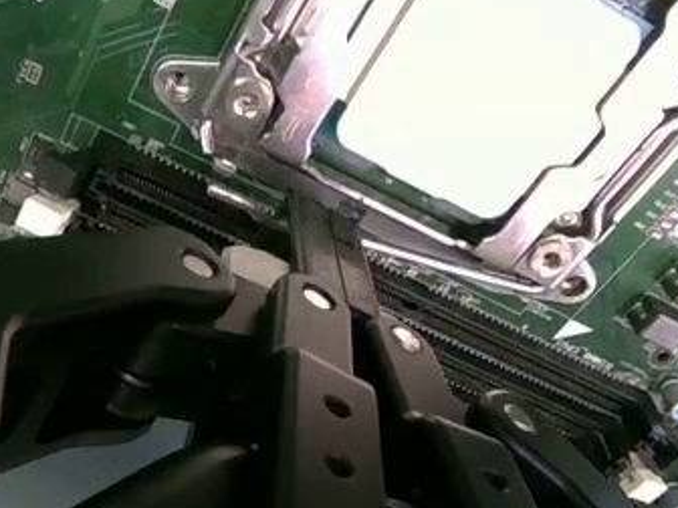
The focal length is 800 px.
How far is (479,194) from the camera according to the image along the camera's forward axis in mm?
157

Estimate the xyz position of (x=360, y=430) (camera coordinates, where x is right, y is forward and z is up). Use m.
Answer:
(0.002, 0.090, -0.020)

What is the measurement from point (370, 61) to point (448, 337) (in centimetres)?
6.8

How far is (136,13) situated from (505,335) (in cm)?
10.5

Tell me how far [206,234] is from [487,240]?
56mm

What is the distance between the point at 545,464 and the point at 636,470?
90 mm

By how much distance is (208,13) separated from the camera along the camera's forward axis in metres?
0.143

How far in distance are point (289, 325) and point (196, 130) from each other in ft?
0.196

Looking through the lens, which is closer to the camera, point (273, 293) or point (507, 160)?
point (273, 293)

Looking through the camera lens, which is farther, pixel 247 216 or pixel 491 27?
pixel 247 216

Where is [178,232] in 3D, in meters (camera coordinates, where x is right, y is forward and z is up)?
(-0.023, 0.114, 0.003)

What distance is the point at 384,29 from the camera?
0.457 feet

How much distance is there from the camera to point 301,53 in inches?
5.57

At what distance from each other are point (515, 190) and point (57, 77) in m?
0.090

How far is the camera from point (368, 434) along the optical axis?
0.090 meters

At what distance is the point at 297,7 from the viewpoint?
0.138 metres

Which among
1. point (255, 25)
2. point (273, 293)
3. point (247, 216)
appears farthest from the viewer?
point (247, 216)

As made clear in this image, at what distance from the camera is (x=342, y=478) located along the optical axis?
0.262 ft

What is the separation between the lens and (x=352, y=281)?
13.4cm

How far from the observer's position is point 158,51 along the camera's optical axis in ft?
0.479

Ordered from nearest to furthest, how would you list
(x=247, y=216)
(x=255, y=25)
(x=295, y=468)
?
(x=295, y=468) → (x=255, y=25) → (x=247, y=216)

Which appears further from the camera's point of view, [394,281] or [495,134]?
[394,281]

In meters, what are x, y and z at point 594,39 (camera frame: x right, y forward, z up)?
(0.043, 0.143, 0.036)
